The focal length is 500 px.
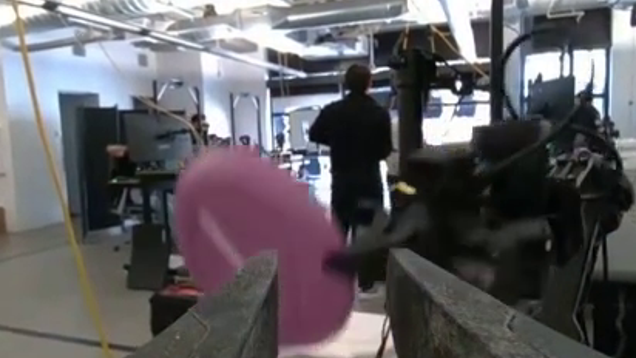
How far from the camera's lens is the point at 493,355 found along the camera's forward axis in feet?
0.205

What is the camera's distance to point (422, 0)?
4908 millimetres

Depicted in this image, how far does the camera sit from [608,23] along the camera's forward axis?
5197mm

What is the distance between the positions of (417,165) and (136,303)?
349.4cm

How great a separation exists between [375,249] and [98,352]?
112.35 inches

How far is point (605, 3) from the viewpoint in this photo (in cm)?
518.1

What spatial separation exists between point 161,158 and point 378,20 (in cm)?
254.5

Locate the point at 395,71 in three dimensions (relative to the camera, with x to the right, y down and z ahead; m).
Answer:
(0.151, -0.210, 0.997)

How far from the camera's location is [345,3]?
16.505ft

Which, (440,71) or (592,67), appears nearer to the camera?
(440,71)

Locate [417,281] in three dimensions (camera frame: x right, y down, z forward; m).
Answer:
(0.017, 0.018, 0.087)

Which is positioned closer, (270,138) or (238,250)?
(238,250)

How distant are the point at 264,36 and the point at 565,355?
5.559 meters

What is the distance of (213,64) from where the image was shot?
5357mm

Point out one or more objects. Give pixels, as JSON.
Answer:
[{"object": "person", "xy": [354, 156]}, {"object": "raised purple plate", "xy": [261, 212]}]

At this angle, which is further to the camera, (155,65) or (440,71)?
(155,65)

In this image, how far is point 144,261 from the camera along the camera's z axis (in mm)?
3755

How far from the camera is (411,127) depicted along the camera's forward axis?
0.973 m
